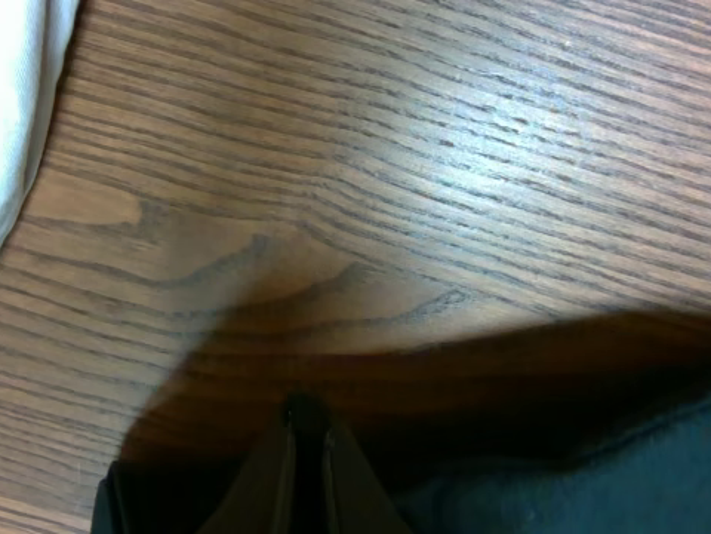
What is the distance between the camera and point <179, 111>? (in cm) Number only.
13.3
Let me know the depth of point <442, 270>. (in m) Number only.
0.148
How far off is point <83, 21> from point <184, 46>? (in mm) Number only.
29
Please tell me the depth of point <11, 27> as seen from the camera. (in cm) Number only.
10.4
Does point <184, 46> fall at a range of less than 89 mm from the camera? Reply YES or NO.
NO
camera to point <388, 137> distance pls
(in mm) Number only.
137
